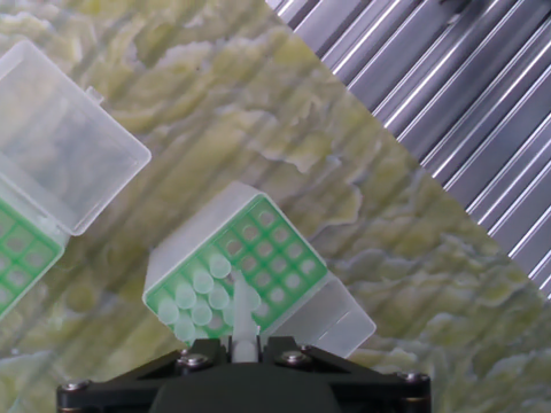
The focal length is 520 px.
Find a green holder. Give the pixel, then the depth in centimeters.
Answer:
(273,248), 40.4 centimeters

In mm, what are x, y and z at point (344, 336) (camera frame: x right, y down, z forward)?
(65, 123, 495)

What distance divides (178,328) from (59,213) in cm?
12.9

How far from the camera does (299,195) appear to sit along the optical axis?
21.36 inches

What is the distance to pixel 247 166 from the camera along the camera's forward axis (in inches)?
20.66

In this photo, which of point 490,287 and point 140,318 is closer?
point 140,318

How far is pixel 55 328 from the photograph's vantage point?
0.506 metres

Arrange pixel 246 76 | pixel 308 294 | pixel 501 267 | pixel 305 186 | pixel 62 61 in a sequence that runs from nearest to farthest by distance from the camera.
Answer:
pixel 308 294 < pixel 62 61 < pixel 246 76 < pixel 305 186 < pixel 501 267

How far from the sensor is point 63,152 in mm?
480

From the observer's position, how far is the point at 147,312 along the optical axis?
0.525m

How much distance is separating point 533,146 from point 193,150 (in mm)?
383

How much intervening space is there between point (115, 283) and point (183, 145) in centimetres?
15.4

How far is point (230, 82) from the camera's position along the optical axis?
1.662ft

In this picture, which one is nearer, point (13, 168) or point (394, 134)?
point (13, 168)

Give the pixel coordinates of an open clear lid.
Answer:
(44, 131)

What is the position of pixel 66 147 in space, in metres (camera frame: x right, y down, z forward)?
(-0.197, -0.056, 0.480)

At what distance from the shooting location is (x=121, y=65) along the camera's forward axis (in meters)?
0.480

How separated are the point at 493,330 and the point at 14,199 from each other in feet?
1.754

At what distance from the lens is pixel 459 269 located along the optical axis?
0.601 m
